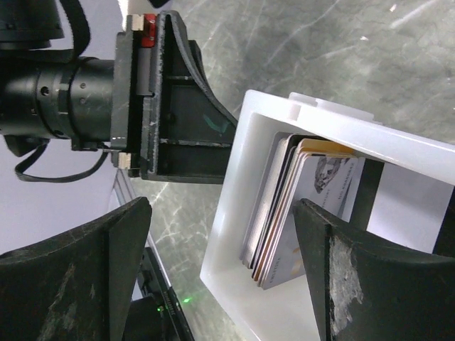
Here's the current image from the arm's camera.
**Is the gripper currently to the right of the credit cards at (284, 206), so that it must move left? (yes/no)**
no

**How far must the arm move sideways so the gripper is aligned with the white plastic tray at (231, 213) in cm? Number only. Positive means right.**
0.2

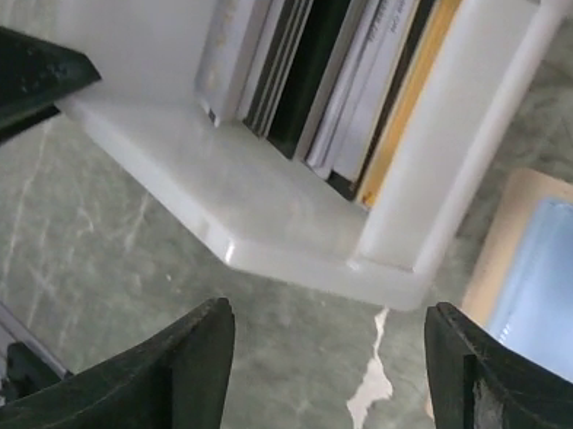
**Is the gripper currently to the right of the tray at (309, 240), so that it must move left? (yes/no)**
yes

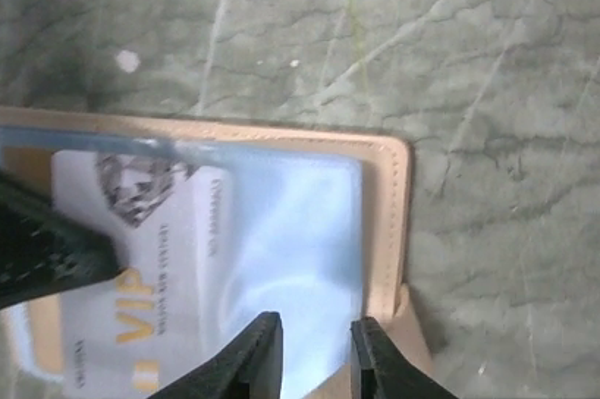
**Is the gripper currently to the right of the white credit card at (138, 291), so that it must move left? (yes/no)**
yes

